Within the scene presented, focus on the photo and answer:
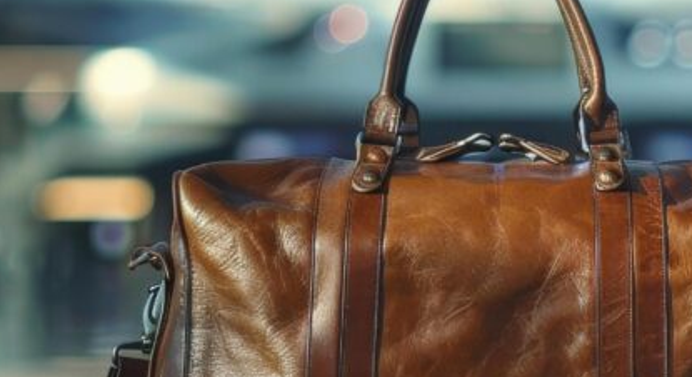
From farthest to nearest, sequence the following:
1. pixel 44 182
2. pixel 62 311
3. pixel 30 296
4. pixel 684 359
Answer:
pixel 44 182 → pixel 30 296 → pixel 62 311 → pixel 684 359

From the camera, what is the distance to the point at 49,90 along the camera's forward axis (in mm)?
35910

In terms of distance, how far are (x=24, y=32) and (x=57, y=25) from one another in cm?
116

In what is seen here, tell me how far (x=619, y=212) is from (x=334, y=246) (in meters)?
0.35

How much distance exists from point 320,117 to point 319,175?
33.1 metres

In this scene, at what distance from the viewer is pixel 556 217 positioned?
7.16ft

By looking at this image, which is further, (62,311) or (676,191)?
(62,311)

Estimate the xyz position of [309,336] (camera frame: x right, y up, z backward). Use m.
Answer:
(-0.04, -0.18, -2.15)

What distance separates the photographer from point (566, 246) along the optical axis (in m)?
2.16

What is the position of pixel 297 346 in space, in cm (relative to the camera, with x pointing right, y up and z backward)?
(-6, -19, -216)

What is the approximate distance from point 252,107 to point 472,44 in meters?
4.77

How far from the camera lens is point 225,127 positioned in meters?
35.5

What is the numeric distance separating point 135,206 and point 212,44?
6083mm

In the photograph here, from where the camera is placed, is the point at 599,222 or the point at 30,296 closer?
the point at 599,222

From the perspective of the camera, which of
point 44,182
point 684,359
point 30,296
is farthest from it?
point 44,182

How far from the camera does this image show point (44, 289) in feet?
103

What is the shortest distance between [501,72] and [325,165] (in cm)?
3432

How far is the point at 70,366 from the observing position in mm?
8727

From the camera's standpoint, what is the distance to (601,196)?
2191 millimetres

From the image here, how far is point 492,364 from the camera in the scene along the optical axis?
2.13 m

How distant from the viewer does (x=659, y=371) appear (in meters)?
2.09

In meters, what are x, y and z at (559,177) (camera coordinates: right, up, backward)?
(0.27, 0.01, -2.25)

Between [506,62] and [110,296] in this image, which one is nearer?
[110,296]
